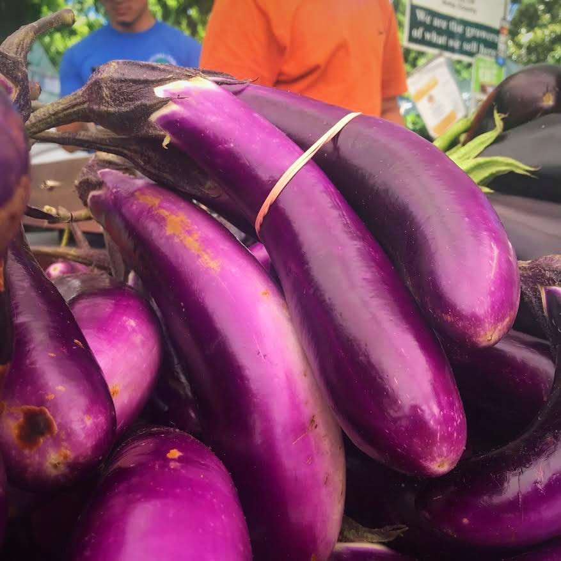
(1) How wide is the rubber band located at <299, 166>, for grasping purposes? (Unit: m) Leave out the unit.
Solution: 0.003
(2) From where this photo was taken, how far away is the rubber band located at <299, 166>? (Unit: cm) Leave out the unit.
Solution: 32.7
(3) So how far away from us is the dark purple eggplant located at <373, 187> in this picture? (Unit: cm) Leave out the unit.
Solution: 33.0
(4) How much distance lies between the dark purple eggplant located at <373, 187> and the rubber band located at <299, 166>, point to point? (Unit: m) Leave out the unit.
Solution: 0.032
